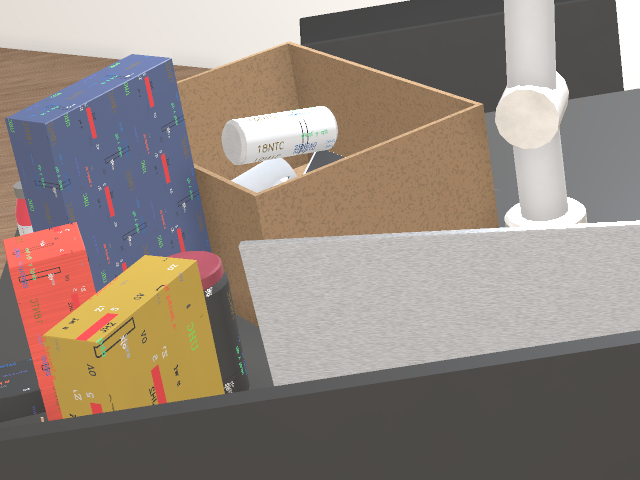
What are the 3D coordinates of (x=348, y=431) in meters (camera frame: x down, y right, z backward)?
(0.150, 0.022, -1.347)

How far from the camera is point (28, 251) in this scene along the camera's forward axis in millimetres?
1631

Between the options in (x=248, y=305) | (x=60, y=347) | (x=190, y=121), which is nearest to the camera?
(x=60, y=347)

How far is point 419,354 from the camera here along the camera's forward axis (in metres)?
1.553

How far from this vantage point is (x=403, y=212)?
6.161ft

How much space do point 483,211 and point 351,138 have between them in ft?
0.913

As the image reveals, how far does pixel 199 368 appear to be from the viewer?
1.569 meters

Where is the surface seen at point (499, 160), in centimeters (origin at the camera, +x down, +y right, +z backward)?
(-10.1, 22.8, -218.9)

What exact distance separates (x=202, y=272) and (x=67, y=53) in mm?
4110

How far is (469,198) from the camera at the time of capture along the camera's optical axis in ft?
6.316

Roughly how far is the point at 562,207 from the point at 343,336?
457 millimetres

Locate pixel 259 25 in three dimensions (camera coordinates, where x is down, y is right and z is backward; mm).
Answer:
(-633, -179, -5086)

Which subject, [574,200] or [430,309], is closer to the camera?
[430,309]

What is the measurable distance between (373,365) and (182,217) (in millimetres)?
376

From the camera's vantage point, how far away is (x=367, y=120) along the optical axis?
211.1 centimetres

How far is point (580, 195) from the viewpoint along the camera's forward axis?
6.732 ft

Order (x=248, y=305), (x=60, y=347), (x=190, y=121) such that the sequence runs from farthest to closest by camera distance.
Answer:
1. (x=190, y=121)
2. (x=248, y=305)
3. (x=60, y=347)

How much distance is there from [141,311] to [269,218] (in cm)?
32.5

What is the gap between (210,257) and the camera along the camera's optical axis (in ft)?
5.569

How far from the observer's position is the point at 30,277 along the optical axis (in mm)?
1611

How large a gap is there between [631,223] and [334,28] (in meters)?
2.326

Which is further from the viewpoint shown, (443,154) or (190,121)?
(190,121)

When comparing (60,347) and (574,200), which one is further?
(574,200)
